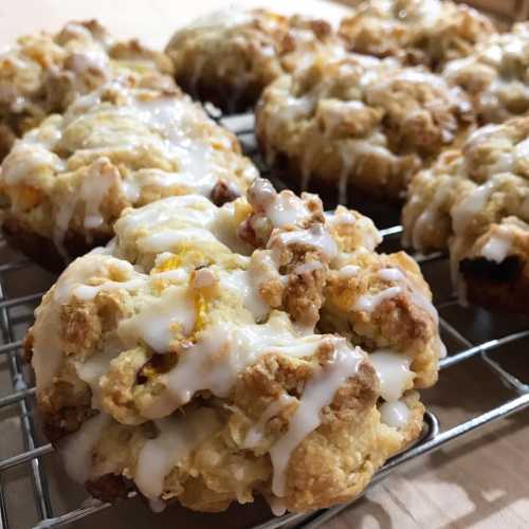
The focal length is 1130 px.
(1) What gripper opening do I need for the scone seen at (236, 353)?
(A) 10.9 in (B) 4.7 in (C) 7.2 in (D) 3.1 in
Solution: D
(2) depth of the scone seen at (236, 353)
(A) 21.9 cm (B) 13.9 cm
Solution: A
